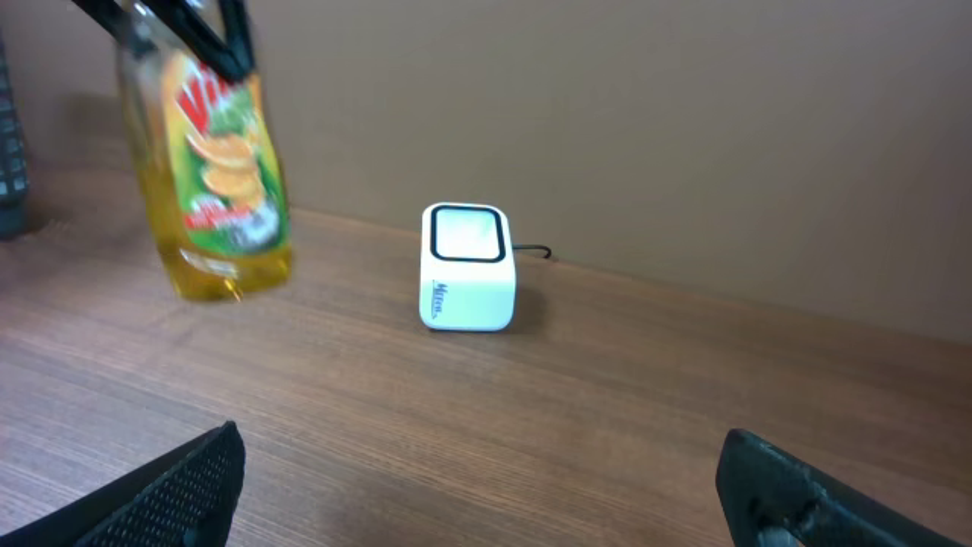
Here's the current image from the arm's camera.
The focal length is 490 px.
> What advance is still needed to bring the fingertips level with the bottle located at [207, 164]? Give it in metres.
about 0.132 metres
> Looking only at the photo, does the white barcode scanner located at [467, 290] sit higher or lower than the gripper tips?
higher
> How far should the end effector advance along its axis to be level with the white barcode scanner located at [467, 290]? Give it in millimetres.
about 334 millimetres
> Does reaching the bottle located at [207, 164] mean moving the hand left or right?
left
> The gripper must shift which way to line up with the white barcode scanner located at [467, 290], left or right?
left
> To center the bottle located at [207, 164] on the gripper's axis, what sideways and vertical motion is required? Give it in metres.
left by 0.115 metres, then up by 0.027 metres
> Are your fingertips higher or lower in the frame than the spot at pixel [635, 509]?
higher
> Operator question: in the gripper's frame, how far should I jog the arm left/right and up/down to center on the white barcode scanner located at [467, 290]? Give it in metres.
left by 0.015 metres, then down by 0.133 metres
